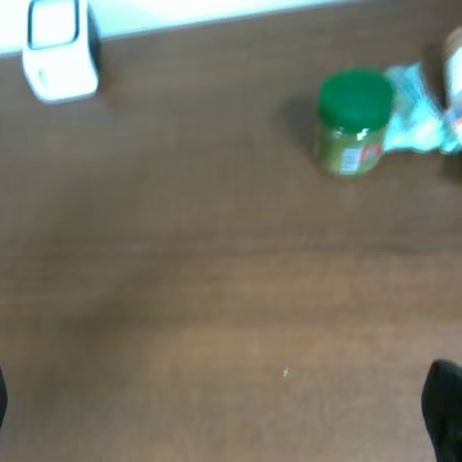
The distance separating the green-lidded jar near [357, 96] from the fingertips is 0.34 m.
